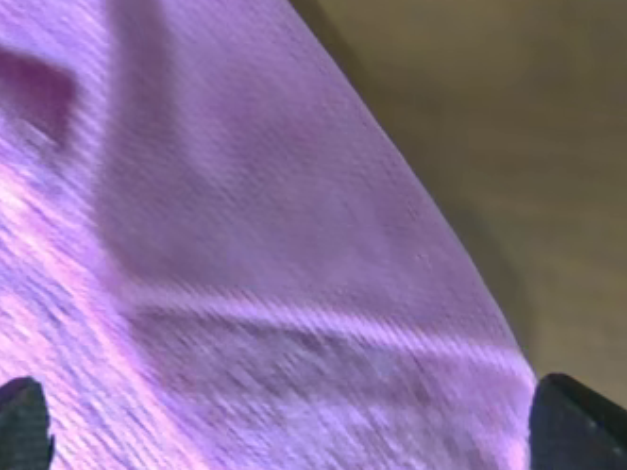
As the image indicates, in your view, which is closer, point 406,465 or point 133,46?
point 133,46

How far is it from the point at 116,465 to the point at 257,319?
0.048m

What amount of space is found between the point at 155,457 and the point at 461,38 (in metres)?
0.128

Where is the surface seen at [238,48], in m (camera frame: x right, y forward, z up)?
(-0.018, 0.143, 0.045)

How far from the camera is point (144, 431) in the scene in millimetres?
146

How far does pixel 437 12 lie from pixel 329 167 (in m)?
0.048

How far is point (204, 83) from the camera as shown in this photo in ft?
0.470

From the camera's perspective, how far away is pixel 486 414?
0.163 metres

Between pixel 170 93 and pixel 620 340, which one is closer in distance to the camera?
pixel 170 93

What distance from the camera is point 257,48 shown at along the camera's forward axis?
14.4 cm

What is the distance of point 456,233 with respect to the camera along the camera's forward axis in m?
0.162

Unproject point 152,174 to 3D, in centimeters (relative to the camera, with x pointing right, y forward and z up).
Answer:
(-3.8, 14.2, 1.4)

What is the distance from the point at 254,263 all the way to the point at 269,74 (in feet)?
0.149

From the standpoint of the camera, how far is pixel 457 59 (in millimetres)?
156

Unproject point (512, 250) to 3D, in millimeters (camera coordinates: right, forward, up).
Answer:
(52, 165, -4)

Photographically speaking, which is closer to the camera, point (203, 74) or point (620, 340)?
point (203, 74)

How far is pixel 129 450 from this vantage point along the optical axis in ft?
0.480

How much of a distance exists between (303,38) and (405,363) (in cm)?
8.4

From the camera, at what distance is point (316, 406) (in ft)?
0.505

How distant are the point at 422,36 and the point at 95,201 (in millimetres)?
90

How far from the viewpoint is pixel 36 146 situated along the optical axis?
0.137m
